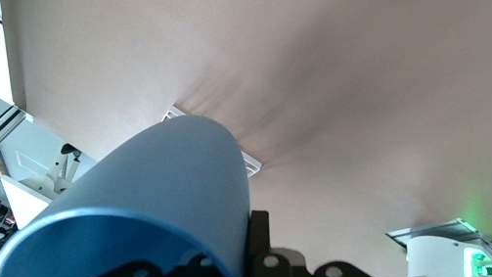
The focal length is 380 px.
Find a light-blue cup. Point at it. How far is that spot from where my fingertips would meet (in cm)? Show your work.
Where the fingertips would meet: at (249, 233), depth ~ 16.4 cm
Light-blue cup: at (164, 199), depth ~ 11.9 cm
Ahead = object depth - fingertip depth = 11.9 - 16.4 = -4.5 cm
Right of the fingertips ~ -2.4 cm
Down from the fingertips ~ -2.7 cm
Straight-line distance = sqrt(ahead**2 + right**2 + down**2) = sqrt((-4.5)**2 + (-2.4)**2 + (-2.7)**2) = 5.8 cm
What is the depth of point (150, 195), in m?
0.12
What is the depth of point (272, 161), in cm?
78.8
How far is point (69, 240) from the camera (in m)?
0.15
